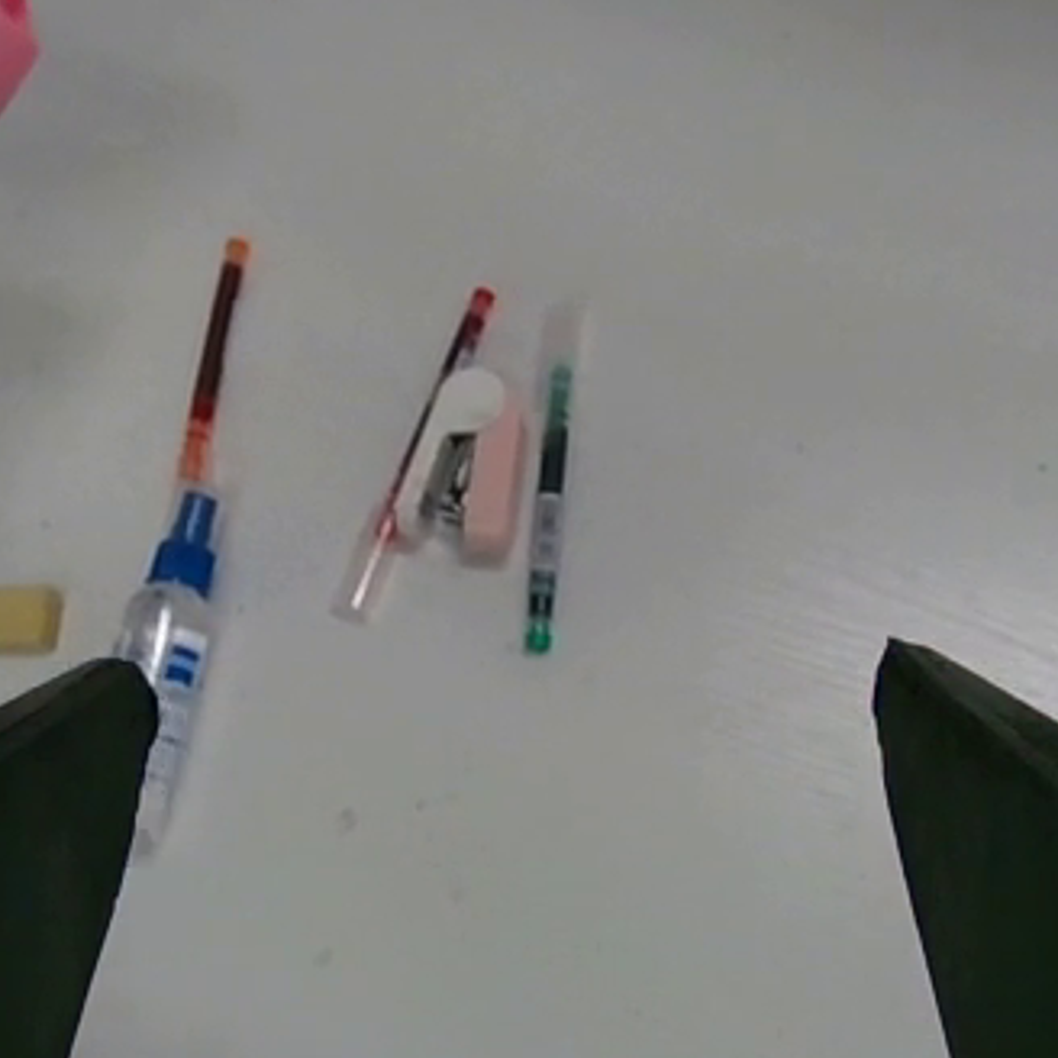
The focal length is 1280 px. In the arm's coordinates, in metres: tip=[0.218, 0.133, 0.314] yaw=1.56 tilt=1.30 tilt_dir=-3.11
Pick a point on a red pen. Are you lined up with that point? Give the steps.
Red pen: pixel (217, 362)
Going straight down, the gripper lands at: (658, 943)
Error right in the picture ≈ -0.169 m
Error up in the picture ≈ 0.226 m
Picture right, in the arm's axes = (cos(yaw), sin(yaw)) = (cos(1.56), sin(1.56)) = (0.011, 1.000)
Picture up, in the arm's axes = (-sin(yaw), cos(yaw)) = (-1.000, 0.011)
Move = error right × picture right + error up × picture up = -0.169 × (0.011, 1.000) + 0.226 × (-1.000, 0.011) = (-0.228, -0.167) m
Target = tip + move = (0.218, 0.133) + (-0.228, -0.167) = (-0.010, -0.034) m
Distance to move = √((-0.228)² + (-0.167)²) = 0.283 m
Lined up (within 0.02 m)? 0.283 ≥ 0.02, so no
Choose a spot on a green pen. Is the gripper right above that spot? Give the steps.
Green pen: pixel (549, 495)
Going straight down, the gripper lands at: (658, 943)
Error right in the picture ≈ -0.034 m
Error up in the picture ≈ 0.159 m
Picture right, in the arm's axes = (cos(yaw), sin(yaw)) = (cos(1.56), sin(1.56)) = (0.011, 1.000)
Picture up, in the arm's axes = (-sin(yaw), cos(yaw)) = (-1.000, 0.011)
Move = error right × picture right + error up × picture up = -0.034 × (0.011, 1.000) + 0.159 × (-1.000, 0.011) = (-0.159, -0.032) m
Target = tip + move = (0.218, 0.133) + (-0.159, -0.032) = (0.059, 0.101) m
Distance to move = √((-0.159)² + (-0.032)²) = 0.162 m
Lined up (within 0.02 m)? 0.162 ≥ 0.02, so no
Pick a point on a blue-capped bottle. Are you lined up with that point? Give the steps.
Blue-capped bottle: pixel (172, 653)
Going straight down, the gripper lands at: (658, 943)
Error right in the picture ≈ -0.168 m
Error up in the picture ≈ 0.099 m
Picture right, in the arm's axes = (cos(yaw), sin(yaw)) = (cos(1.56), sin(1.56)) = (0.011, 1.000)
Picture up, in the arm's axes = (-sin(yaw), cos(yaw)) = (-1.000, 0.011)
Move = error right × picture right + error up × picture up = -0.168 × (0.011, 1.000) + 0.099 × (-1.000, 0.011) = (-0.101, -0.167) m
Target = tip + move = (0.218, 0.133) + (-0.101, -0.167) = (0.117, -0.034) m
Distance to move = √((-0.101)² + (-0.167)²) = 0.195 m
Lined up (within 0.02 m)? 0.195 ≥ 0.02, so no
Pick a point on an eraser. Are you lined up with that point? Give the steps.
Eraser: pixel (14, 614)
Going straight down, the gripper lands at: (658, 943)
Error right in the picture ≈ -0.238 m
Error up in the picture ≈ 0.121 m
Picture right, in the arm's axes = (cos(yaw), sin(yaw)) = (cos(1.56), sin(1.56)) = (0.011, 1.000)
Picture up, in the arm's axes = (-sin(yaw), cos(yaw)) = (-1.000, 0.011)
Move = error right × picture right + error up × picture up = -0.238 × (0.011, 1.000) + 0.121 × (-1.000, 0.011) = (-0.124, -0.237) m
Target = tip + move = (0.218, 0.133) + (-0.124, -0.237) = (0.094, -0.104) m
Distance to move = √((-0.124)² + (-0.237)²) = 0.267 m
Lined up (within 0.02 m)? 0.267 ≥ 0.02, so no
